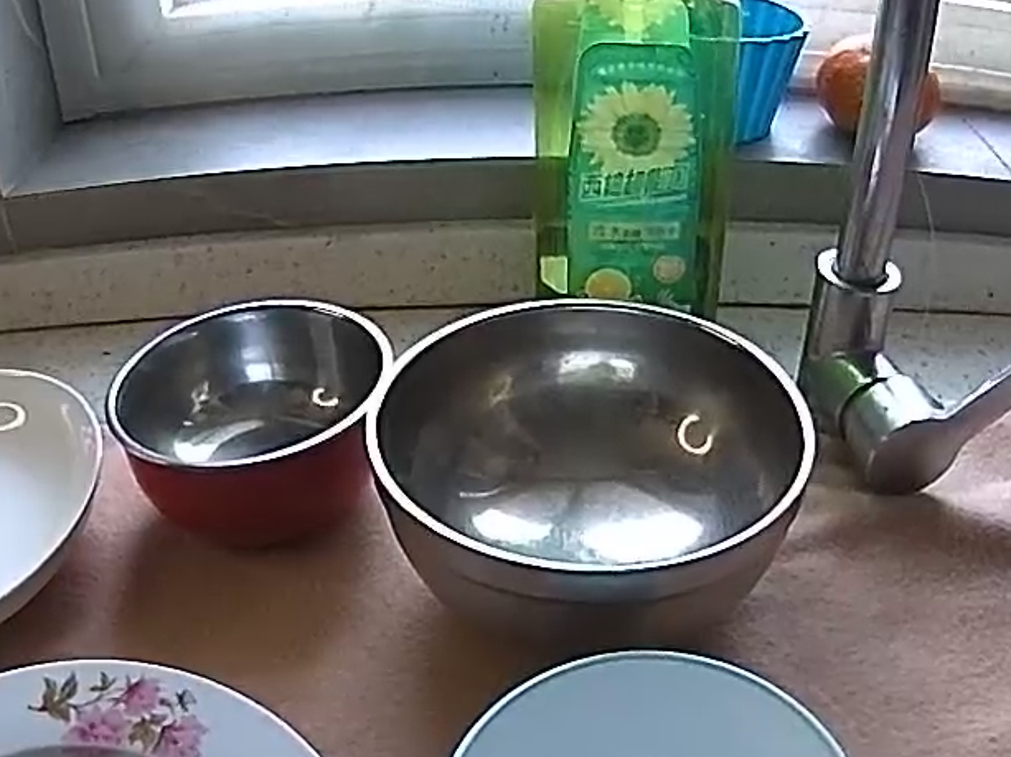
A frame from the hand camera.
can see the big shiny steel bowl - true
